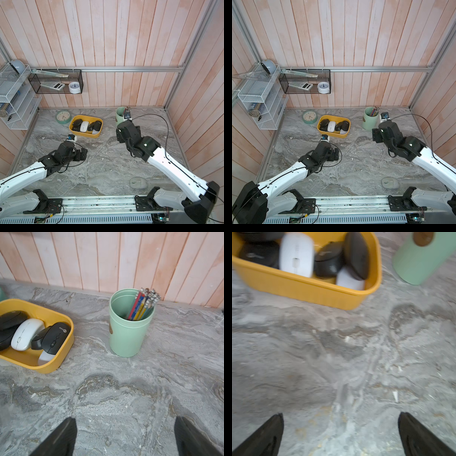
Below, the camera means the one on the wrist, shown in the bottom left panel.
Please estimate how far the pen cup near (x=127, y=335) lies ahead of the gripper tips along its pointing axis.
26.0 centimetres

